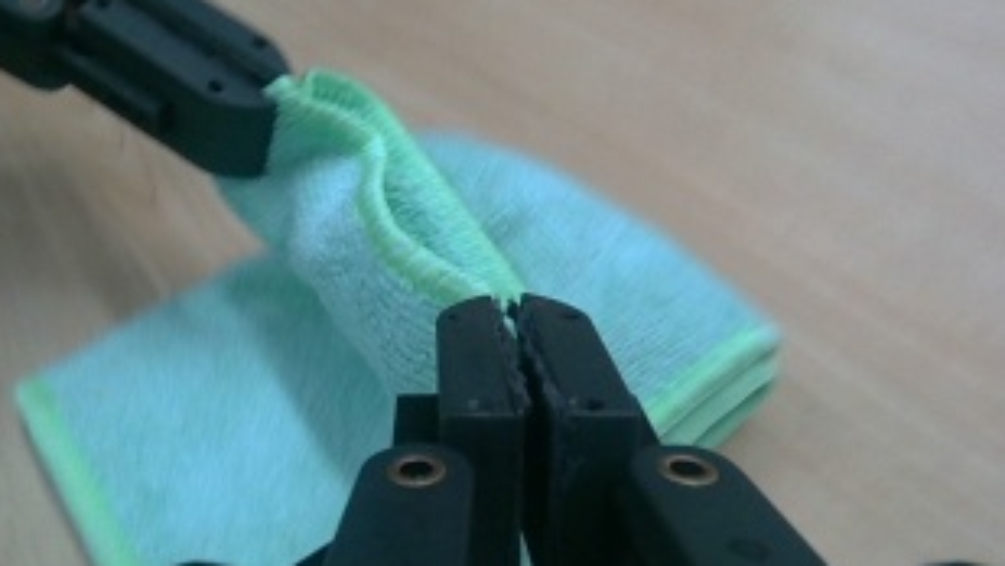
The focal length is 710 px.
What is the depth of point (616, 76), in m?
0.26
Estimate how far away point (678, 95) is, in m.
0.25
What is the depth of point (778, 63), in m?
0.26
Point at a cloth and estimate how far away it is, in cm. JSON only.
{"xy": [144, 450], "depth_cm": 15.6}
